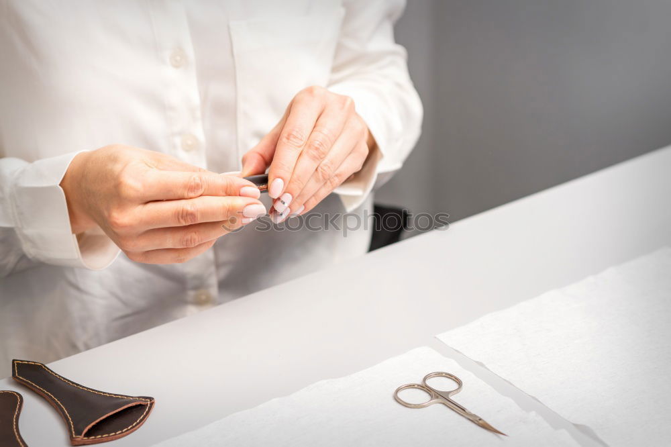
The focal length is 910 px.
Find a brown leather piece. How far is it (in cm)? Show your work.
Pixel: (84, 405)
Edge pixels: (12, 373), (137, 428)
Span in the image = √((137 − 12)² + (428 − 373)²) = 137 px
Physical span ≈ 9.5 cm
Distance = focal length × physical span / span in the image = 910 × 9.5 / 137 = 63.1 cm
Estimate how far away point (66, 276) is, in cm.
87.2
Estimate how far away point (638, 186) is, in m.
0.939
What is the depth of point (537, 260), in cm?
80.1
